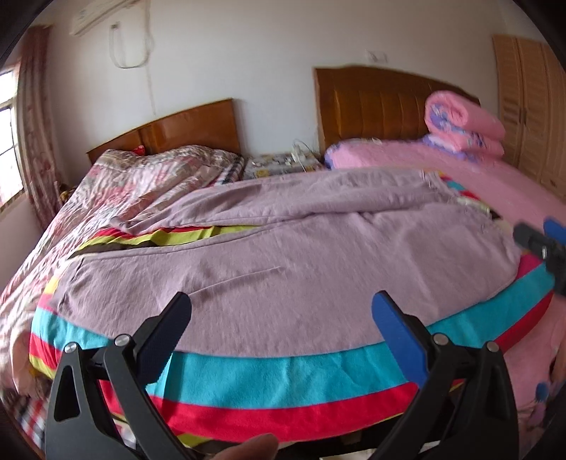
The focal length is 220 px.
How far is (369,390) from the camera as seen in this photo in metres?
0.160

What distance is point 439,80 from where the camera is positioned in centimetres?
119.9

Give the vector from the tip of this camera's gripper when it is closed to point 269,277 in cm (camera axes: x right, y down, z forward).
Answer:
(-1.8, 2.7, 16.5)

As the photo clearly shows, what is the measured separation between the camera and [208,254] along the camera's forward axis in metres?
0.347

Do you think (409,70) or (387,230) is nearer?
(387,230)

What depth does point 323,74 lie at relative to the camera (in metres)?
1.223

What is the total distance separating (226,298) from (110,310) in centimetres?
20.0

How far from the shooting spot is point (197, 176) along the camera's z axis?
3.914ft

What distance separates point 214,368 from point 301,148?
164.7 centimetres

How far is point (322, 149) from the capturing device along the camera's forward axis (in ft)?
5.104

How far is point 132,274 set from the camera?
0.314 m

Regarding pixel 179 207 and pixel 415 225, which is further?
pixel 179 207

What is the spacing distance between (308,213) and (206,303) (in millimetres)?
236

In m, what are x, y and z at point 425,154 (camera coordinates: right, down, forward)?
(0.896, -0.489, 1.092)

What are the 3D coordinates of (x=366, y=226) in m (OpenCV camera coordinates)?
(0.143, -0.009, 0.353)

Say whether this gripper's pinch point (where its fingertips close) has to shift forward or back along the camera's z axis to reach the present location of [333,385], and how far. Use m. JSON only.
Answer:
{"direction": "forward", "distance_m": 0.043}

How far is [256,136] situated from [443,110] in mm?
1425

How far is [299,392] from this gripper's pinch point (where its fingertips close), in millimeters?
131

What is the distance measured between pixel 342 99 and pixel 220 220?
1368 millimetres

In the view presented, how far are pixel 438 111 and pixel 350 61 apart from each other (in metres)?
0.752

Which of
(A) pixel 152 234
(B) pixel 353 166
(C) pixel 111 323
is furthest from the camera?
(B) pixel 353 166

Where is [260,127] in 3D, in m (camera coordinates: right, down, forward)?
(-0.165, -0.794, 1.511)

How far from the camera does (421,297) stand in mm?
227

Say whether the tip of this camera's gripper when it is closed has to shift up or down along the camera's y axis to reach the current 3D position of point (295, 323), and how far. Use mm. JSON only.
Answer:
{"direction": "down", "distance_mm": 70}

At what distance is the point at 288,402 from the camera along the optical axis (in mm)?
164

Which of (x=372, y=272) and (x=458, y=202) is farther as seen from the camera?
(x=458, y=202)

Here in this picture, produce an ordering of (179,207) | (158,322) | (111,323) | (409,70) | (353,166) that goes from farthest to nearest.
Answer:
(409,70) → (353,166) → (179,207) → (111,323) → (158,322)
